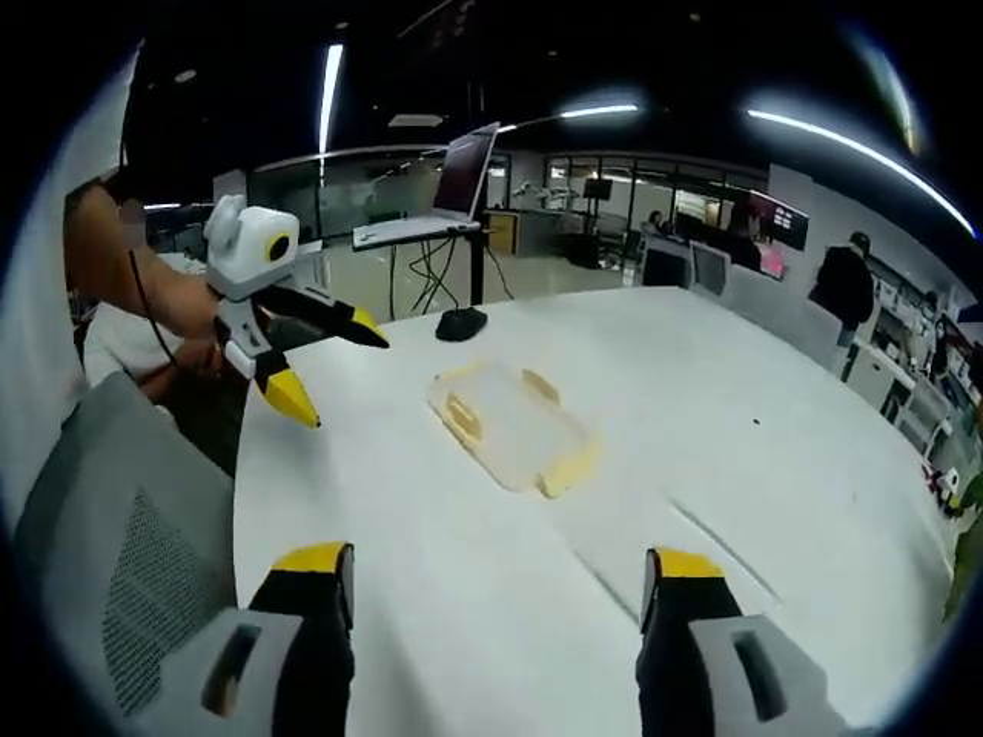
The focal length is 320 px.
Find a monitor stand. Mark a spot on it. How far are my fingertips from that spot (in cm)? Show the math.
Where the fingertips would meet: at (519, 523), depth ≈ 12.8 cm
Monitor stand: at (458, 320), depth ≈ 48.8 cm
Forward = object depth − fingertip depth = 48.8 − 12.8 = 36.0 cm
Right of the fingertips ≈ -6.4 cm
Down from the fingertips ≈ -16.5 cm
Distance = √(forward² + right² + down²) = √(36.0² + (-6.4)² + (-16.5)²) = 40.1 cm
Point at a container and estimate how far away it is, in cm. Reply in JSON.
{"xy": [510, 429], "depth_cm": 32.2}
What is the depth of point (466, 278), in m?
3.333
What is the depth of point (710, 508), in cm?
23.4
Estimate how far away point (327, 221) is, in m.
4.372
